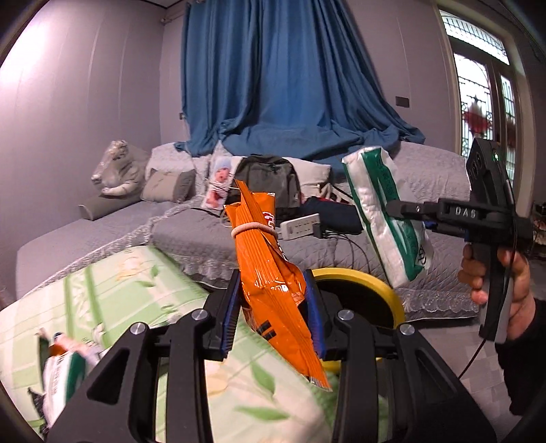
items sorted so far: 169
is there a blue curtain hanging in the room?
yes, there is
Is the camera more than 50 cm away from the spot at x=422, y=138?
Yep
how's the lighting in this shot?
the room is lit well enough to see clearly, with bright daylight showing at the window on the right.
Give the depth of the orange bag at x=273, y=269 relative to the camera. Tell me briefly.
The camera is separated from the orange bag at x=273, y=269 by 10.9 cm.
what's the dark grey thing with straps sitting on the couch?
it looks like a backpack.
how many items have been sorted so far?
169 items
